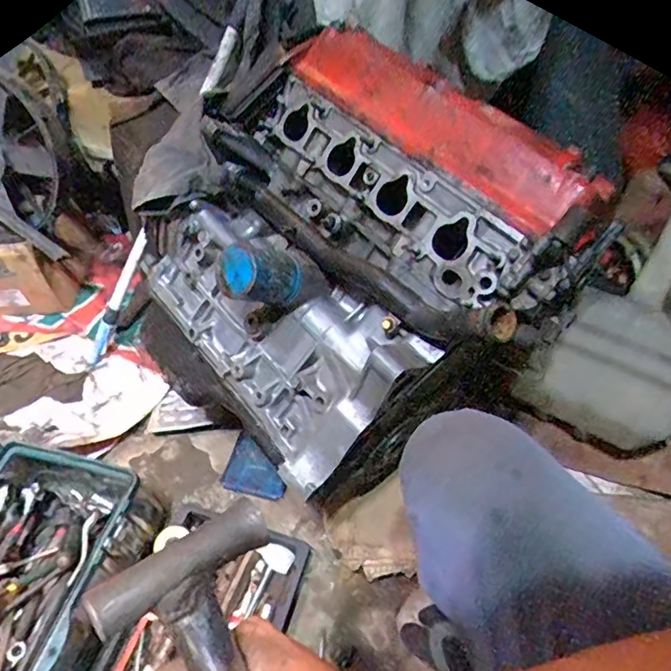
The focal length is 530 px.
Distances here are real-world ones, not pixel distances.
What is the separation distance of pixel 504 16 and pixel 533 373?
49.9cm

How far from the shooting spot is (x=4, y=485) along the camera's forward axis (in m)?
0.79

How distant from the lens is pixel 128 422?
0.94 m

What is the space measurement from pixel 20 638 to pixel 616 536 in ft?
2.37

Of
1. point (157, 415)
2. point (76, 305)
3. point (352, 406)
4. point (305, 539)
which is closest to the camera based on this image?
point (352, 406)

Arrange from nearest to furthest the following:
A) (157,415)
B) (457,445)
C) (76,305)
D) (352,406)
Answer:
(457,445) → (352,406) → (157,415) → (76,305)

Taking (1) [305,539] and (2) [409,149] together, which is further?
(1) [305,539]

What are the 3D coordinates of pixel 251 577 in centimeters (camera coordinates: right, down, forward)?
(-11.9, 34.3, 75.5)

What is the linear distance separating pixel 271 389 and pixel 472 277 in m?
0.29

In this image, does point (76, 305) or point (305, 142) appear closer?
point (305, 142)

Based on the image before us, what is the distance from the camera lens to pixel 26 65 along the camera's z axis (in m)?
1.00

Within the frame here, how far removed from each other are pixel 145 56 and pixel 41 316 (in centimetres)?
55.7

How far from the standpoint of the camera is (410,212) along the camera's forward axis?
0.61 meters

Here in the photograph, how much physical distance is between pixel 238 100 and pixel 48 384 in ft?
2.03

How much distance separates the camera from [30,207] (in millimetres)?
1014

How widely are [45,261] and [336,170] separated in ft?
2.30

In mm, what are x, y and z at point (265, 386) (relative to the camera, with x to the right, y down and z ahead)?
(-90, 66, 693)

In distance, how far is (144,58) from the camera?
3.281ft

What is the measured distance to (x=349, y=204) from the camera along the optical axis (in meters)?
0.66

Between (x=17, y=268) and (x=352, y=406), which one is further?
(x=17, y=268)

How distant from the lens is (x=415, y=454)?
0.42 metres

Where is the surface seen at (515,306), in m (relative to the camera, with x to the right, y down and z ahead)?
(0.183, -0.029, 0.542)

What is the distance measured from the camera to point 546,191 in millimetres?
528
